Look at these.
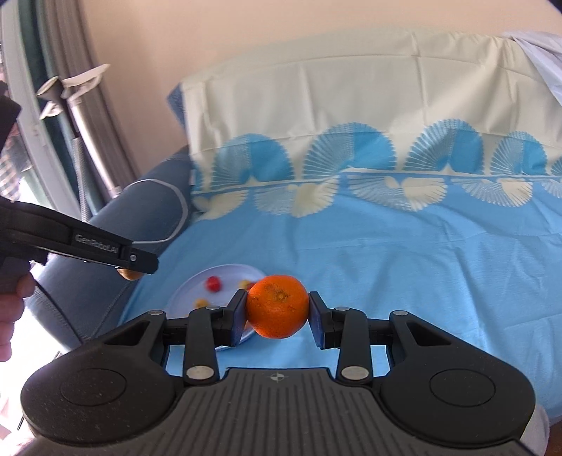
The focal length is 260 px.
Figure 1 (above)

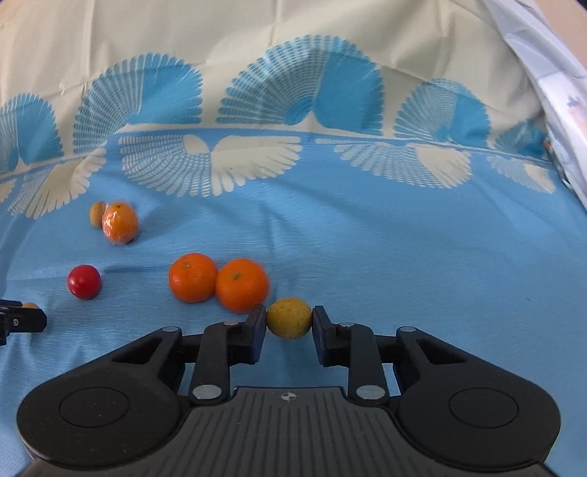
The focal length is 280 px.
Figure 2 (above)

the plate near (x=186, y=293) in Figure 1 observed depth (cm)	48.1
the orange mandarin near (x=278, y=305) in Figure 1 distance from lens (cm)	12.1
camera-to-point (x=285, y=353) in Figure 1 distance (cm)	34.8
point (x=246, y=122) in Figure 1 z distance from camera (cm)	70.5
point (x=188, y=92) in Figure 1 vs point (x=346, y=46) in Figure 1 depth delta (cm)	16.1
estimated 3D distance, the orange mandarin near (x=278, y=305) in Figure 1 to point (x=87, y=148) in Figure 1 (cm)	101.4
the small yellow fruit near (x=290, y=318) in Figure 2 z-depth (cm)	12.3
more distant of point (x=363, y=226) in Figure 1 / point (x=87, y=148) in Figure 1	point (x=87, y=148) in Figure 1
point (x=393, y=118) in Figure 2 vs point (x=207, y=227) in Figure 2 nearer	point (x=207, y=227) in Figure 2
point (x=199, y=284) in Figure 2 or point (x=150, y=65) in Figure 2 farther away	point (x=150, y=65) in Figure 2
